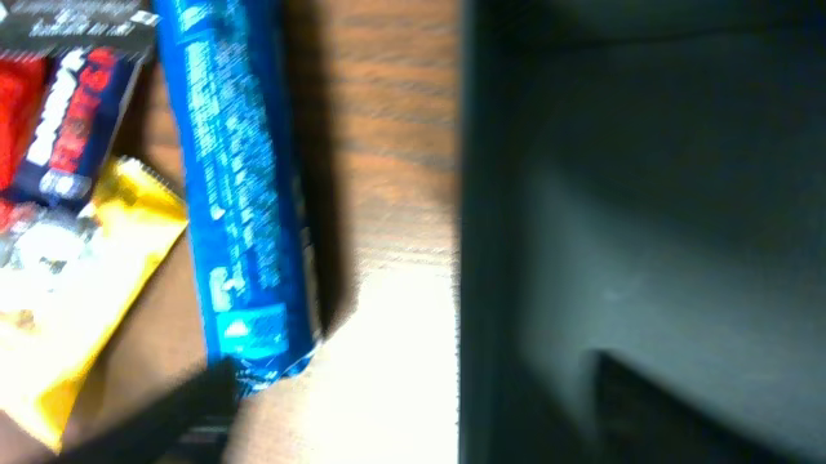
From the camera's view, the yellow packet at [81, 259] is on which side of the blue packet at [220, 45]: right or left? Left
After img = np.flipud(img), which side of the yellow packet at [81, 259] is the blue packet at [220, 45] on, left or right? Right
